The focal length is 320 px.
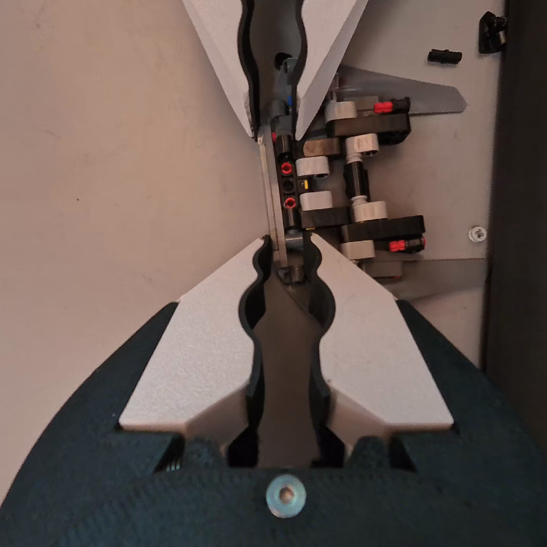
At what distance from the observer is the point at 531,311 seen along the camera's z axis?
0.456ft

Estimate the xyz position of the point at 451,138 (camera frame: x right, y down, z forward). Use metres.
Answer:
(0.093, -0.070, 0.163)

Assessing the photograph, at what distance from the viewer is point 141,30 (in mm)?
160

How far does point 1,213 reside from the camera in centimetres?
15.3

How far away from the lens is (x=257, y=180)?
15.8 cm

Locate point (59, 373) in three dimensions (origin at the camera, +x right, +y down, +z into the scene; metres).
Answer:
(-0.095, 0.045, 0.150)

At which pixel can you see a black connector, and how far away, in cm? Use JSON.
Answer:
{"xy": [491, 31], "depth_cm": 16.0}

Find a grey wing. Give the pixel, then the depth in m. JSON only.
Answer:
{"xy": [403, 91], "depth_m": 0.162}

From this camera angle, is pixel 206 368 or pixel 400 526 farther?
pixel 206 368

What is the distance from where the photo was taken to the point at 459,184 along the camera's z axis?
162 mm

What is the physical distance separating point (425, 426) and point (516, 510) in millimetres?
17

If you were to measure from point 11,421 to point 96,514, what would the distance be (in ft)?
0.45

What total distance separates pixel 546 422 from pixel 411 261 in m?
0.09

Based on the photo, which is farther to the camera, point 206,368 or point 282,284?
point 282,284

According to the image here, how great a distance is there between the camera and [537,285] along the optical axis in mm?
139

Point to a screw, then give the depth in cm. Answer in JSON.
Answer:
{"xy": [477, 233], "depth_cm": 16.1}

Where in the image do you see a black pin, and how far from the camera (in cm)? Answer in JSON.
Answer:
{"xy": [444, 56], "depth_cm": 15.9}

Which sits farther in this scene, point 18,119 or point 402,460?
point 18,119

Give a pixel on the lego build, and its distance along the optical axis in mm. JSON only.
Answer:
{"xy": [345, 178], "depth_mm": 150}

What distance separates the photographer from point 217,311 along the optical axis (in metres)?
0.09

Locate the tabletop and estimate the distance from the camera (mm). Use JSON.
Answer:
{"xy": [71, 220], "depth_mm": 154}

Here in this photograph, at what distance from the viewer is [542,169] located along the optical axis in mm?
142

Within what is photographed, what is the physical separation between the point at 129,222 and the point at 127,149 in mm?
35
